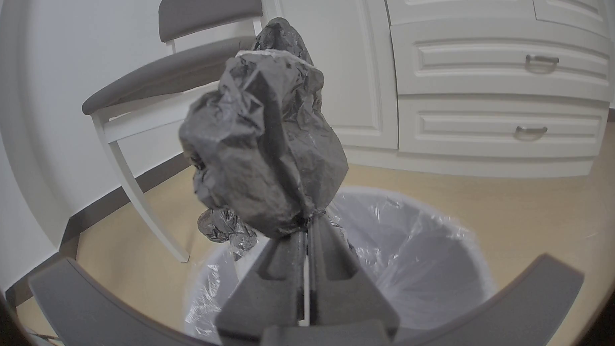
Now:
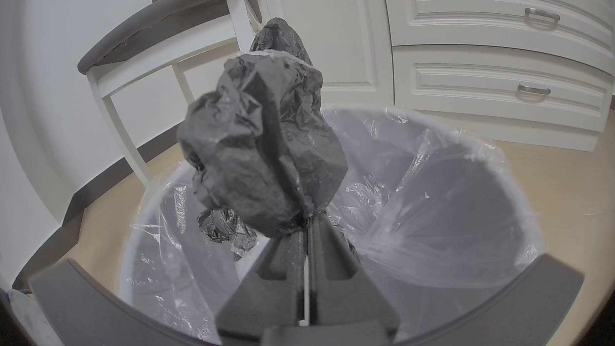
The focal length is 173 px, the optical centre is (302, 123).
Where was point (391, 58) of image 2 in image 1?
[397, 106]
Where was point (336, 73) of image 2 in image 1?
[342, 118]
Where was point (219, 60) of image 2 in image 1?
hidden
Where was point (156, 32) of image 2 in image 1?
[168, 87]
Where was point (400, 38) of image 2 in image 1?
[406, 88]
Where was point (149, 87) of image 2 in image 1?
[150, 116]
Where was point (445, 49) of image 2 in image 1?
[448, 98]
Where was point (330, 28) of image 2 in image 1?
[337, 74]
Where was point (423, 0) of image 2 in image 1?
[430, 51]
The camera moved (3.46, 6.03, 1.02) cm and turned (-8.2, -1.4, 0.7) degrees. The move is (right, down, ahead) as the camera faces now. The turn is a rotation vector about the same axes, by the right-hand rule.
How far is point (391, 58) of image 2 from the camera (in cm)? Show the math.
Match in image 1: (397, 106)
Lens distortion: too large to triangulate
Depth by eye ≈ 42.6 cm
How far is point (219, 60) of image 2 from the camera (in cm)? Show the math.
Match in image 1: hidden, so can't triangulate
Depth by eye ≈ 58.1 cm
